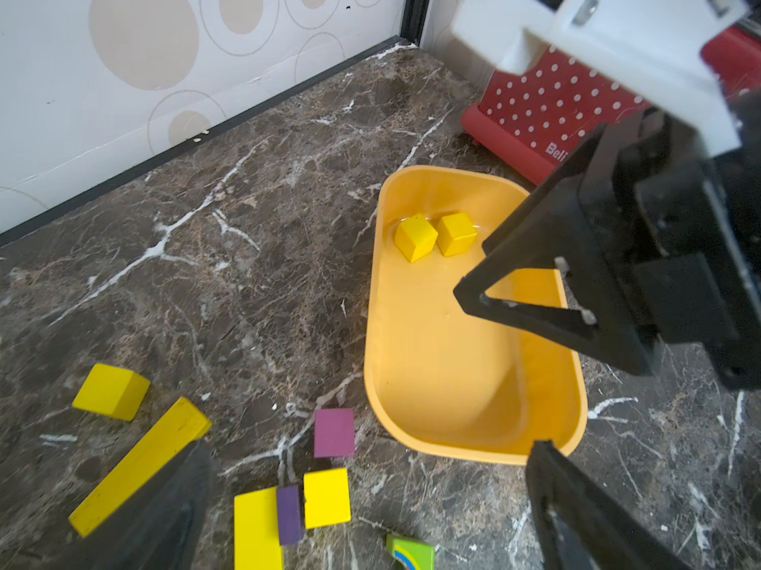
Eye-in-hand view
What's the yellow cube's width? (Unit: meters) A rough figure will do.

0.03

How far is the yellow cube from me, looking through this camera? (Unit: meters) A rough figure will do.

0.23

